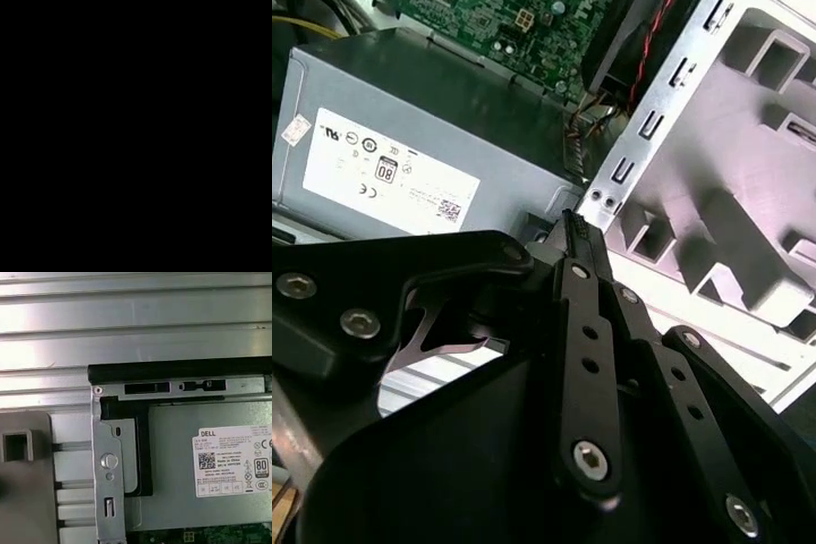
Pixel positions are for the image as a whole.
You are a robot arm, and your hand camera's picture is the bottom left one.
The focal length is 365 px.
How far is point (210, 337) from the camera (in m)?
0.386
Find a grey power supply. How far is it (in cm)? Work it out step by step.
Position in the image: (238, 466)
Opposite edges: (227, 401), (235, 524)
Span in the image = sqrt((235 - 227)^2 + (524 - 401)^2) = 123 px
Physical span ≈ 7.6 cm
Distance from the camera = focal length * physical span / span in the image = 365 * 7.6 / 123 = 22.6 cm
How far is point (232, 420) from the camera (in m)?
0.225
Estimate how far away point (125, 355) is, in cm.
38.3
